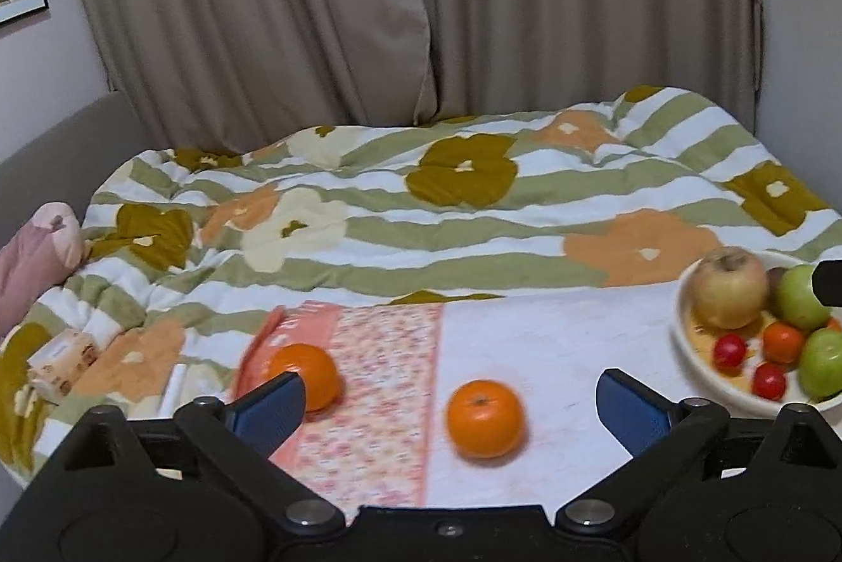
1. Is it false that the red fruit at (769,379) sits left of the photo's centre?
Yes
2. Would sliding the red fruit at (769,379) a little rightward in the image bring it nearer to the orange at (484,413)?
No
